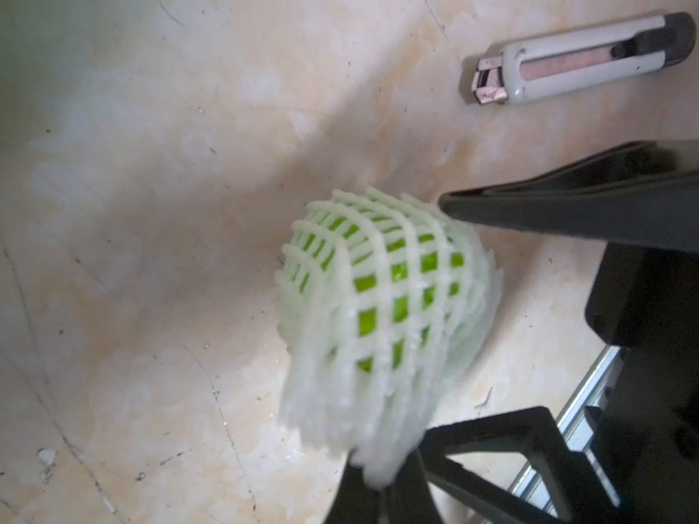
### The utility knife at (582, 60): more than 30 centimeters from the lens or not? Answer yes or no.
no

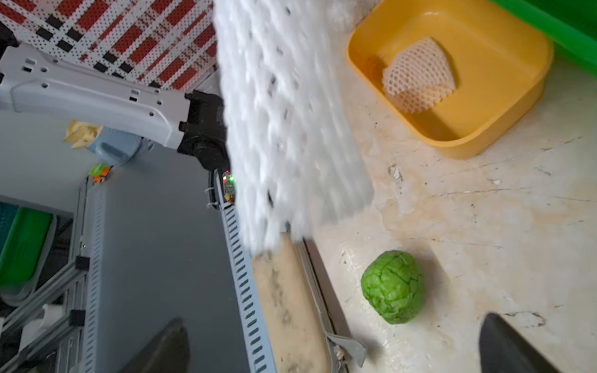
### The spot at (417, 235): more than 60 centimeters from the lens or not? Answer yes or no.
no

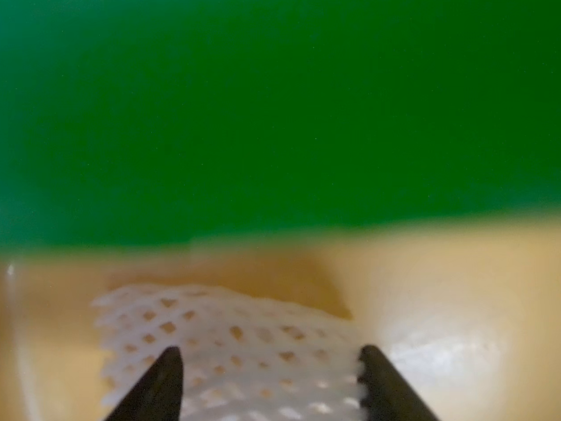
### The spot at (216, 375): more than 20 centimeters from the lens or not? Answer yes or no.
no

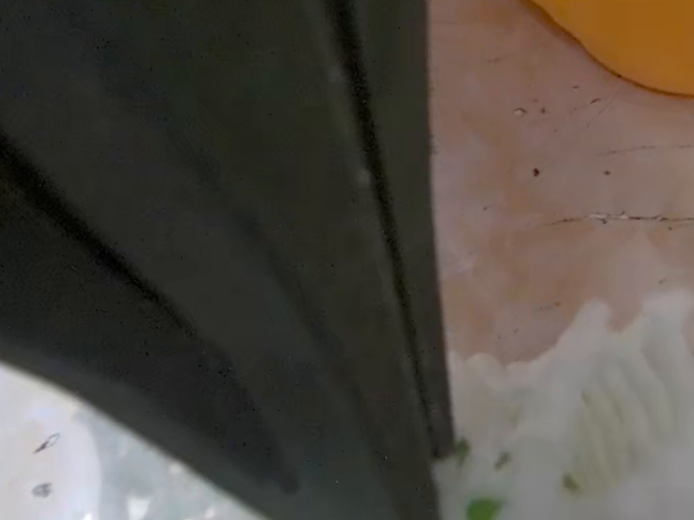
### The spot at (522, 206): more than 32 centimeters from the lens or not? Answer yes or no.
no

